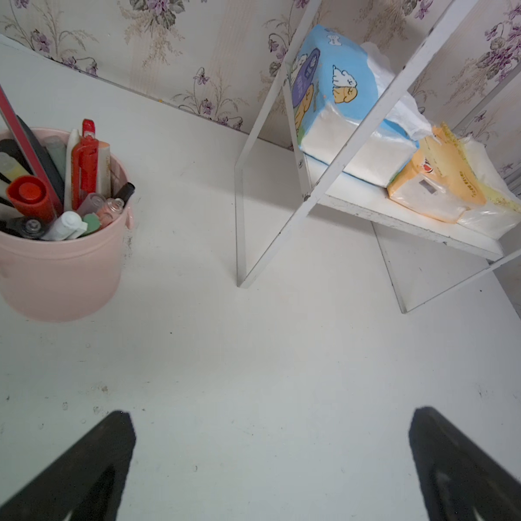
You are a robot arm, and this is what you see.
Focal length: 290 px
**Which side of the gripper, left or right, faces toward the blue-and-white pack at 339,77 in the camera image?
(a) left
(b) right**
(b)

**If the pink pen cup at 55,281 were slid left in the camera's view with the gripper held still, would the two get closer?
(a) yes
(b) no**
(b)

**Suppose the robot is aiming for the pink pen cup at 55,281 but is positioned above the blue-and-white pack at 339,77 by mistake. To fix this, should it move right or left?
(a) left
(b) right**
(a)

